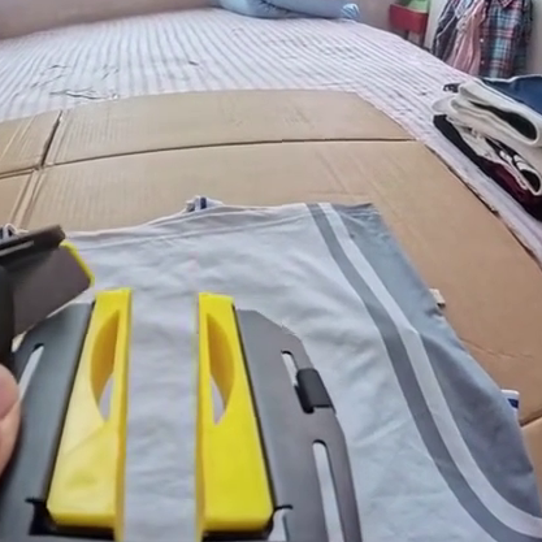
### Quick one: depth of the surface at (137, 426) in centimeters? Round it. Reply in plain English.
I'd say 29 cm.

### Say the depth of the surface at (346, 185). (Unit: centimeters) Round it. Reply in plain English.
Estimated at 65 cm.

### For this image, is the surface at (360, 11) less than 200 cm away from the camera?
No.

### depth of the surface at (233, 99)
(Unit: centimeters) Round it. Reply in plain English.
88 cm or so.

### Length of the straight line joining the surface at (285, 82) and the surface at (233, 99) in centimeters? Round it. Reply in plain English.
30 cm or so.

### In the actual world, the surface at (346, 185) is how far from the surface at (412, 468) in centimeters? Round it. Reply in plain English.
About 47 cm apart.

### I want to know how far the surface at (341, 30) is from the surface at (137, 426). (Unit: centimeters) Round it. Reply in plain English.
Best guess: 225 cm.

